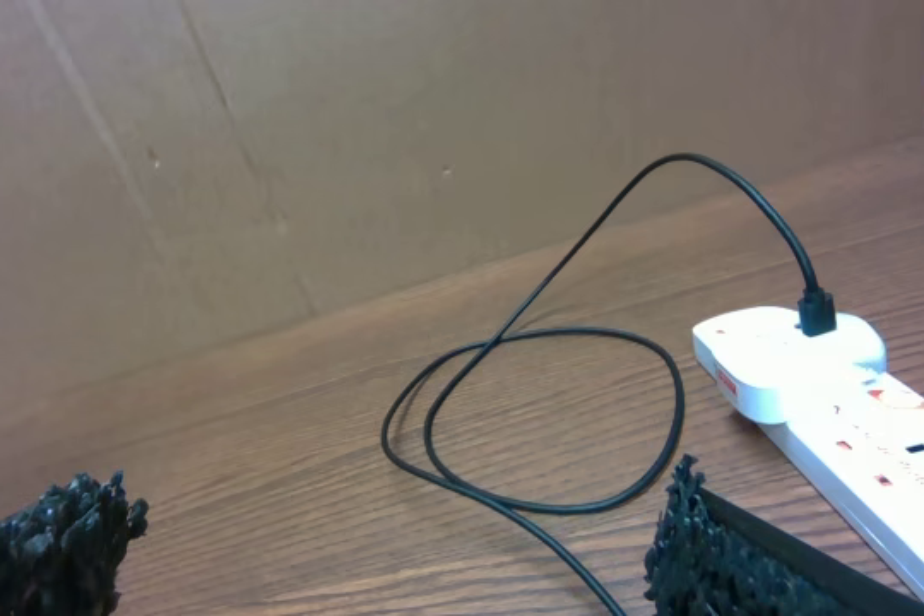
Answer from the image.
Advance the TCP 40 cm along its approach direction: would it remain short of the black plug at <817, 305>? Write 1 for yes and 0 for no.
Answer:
0
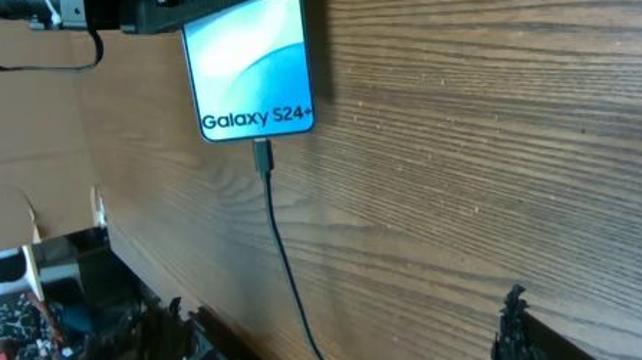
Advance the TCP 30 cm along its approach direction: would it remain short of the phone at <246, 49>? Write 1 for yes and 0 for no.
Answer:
0
